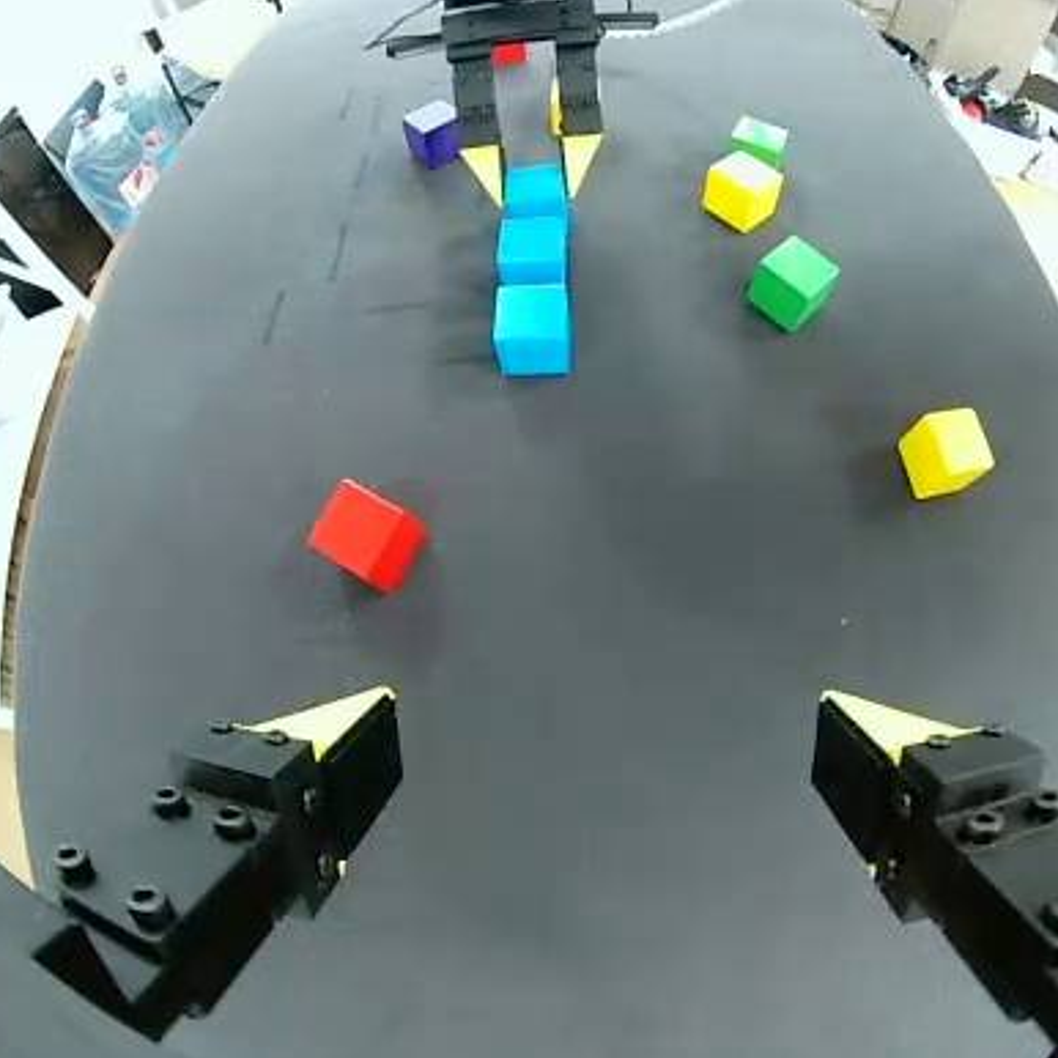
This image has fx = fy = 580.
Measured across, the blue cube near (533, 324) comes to 3.1 centimetres.
